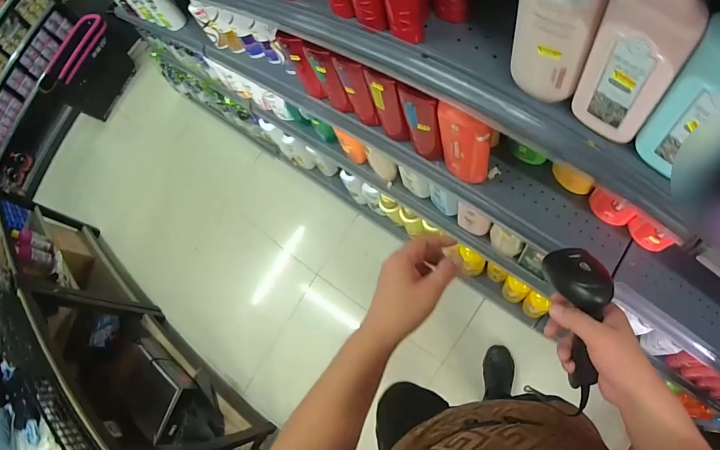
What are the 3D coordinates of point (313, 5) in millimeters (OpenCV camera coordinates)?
(-81, -308, 511)

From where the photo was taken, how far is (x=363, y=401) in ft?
1.351

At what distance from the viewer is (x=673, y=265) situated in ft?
1.862

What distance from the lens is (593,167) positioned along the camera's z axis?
36.9cm

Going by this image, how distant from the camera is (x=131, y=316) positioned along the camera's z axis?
1484 millimetres

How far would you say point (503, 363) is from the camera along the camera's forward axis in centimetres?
127.8

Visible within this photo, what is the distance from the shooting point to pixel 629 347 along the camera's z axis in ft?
1.057

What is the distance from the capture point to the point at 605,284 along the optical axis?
1.156ft

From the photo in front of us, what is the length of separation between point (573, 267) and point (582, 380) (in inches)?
5.20

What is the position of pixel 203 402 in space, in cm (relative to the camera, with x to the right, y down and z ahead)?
(-62.4, 63.4, 134.4)

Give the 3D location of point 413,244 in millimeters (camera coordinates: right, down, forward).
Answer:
(63, 23, 471)

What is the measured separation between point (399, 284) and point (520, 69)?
0.261 meters

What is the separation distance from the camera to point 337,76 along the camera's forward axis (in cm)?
69.7

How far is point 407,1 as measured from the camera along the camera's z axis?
390mm
